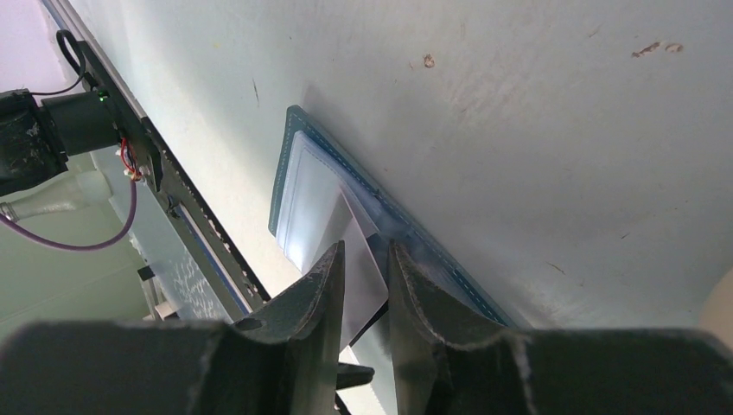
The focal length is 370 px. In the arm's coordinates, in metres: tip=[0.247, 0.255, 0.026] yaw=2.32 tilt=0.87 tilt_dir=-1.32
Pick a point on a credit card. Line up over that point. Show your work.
Credit card: at (356, 229)
Spot straight below the gripper: (368, 248)
Offset right in the image ~ -0.008 m
Offset up in the image ~ 0.005 m
Image right, in the arm's axes = (cos(yaw), sin(yaw)) = (cos(2.32), sin(2.32)) = (-0.681, 0.732)
Image up, in the arm's axes = (-sin(yaw), cos(yaw)) = (-0.732, -0.681)
Move = offset right * image right + offset up * image up = -0.008 * (-0.681, 0.732) + 0.005 * (-0.732, -0.681) = (0.002, -0.009) m
Target = tip + move = (0.247, 0.255) + (0.002, -0.009) = (0.249, 0.246) m
Distance to move = sqrt(0.002**2 + (-0.009)**2) = 0.009 m
Lined up to begin with (within 0.02 m)? 0.009 < 0.02, so yes
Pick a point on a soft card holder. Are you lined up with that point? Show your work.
Soft card holder: at (303, 185)
Spot straight below the gripper: (368, 248)
Offset right in the image ~ -0.050 m
Offset up in the image ~ 0.008 m
Image right, in the arm's axes = (cos(yaw), sin(yaw)) = (cos(2.32), sin(2.32)) = (-0.681, 0.732)
Image up, in the arm's axes = (-sin(yaw), cos(yaw)) = (-0.732, -0.681)
Move = offset right * image right + offset up * image up = -0.050 * (-0.681, 0.732) + 0.008 * (-0.732, -0.681) = (0.028, -0.042) m
Target = tip + move = (0.247, 0.255) + (0.028, -0.042) = (0.275, 0.213) m
Distance to move = sqrt(0.028**2 + (-0.042)**2) = 0.050 m
Lined up (within 0.02 m)? 0.050 >= 0.02, so no
